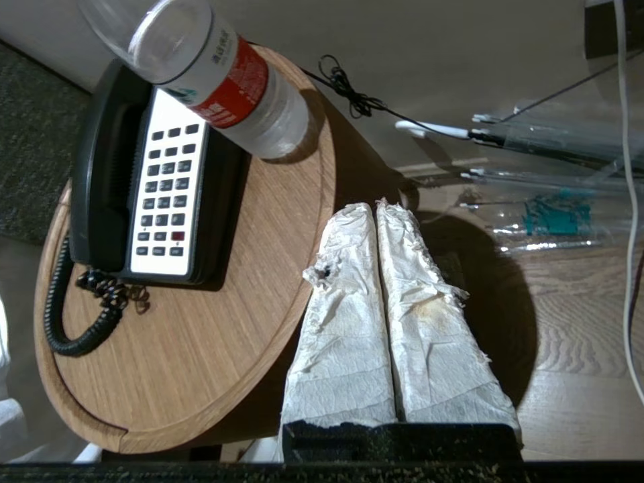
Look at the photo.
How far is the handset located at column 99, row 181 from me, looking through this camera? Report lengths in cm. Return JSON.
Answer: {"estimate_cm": 38.5}
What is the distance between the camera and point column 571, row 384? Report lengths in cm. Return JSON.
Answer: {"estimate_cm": 71.3}
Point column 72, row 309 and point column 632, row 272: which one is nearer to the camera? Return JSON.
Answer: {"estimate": "point column 72, row 309"}
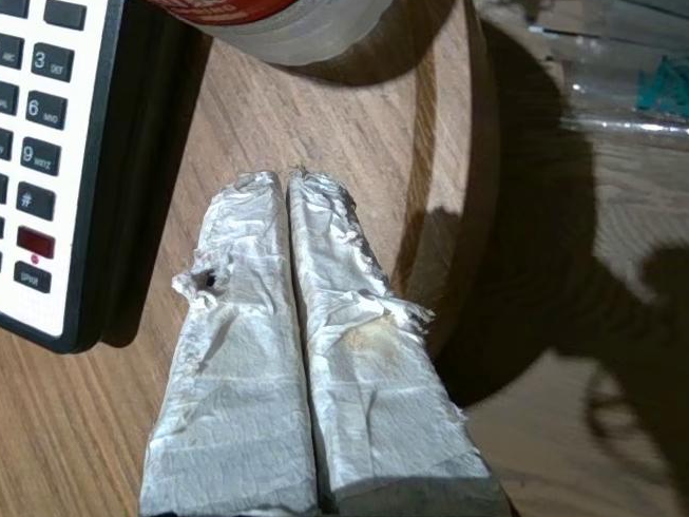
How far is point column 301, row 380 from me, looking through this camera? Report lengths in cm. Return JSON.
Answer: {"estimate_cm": 8.2}
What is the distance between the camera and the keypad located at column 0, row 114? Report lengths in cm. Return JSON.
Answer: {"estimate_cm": 20.9}
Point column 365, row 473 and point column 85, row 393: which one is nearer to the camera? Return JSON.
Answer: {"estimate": "point column 365, row 473"}
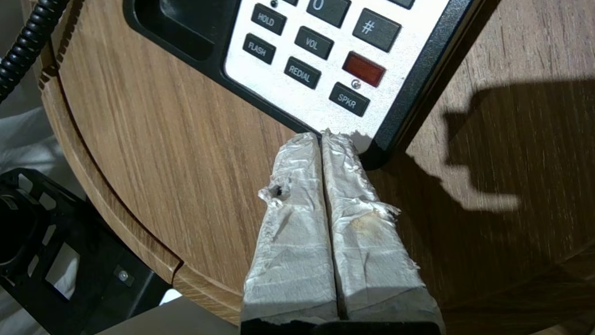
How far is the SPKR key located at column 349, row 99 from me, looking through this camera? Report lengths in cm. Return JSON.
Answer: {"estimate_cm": 14.3}
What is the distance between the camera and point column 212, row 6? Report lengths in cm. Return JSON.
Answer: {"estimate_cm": 17.4}
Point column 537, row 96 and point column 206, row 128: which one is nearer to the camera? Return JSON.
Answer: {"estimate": "point column 537, row 96"}
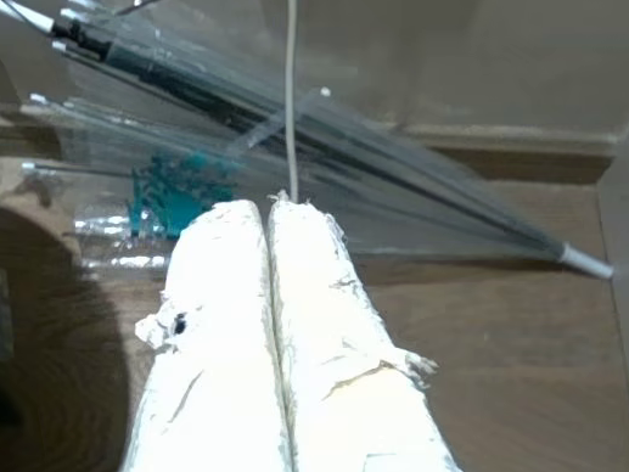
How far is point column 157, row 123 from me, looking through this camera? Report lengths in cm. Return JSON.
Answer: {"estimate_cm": 72.5}
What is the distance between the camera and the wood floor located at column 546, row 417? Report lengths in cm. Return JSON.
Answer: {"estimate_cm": 81.6}
